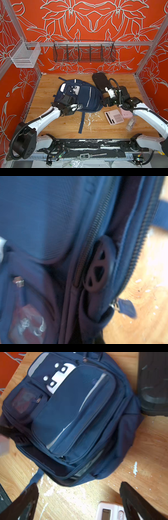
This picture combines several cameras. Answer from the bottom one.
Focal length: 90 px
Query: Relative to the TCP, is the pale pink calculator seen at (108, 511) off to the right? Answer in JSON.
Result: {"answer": true}
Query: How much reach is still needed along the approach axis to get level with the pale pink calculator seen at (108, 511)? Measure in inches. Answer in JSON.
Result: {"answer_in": 1.6}
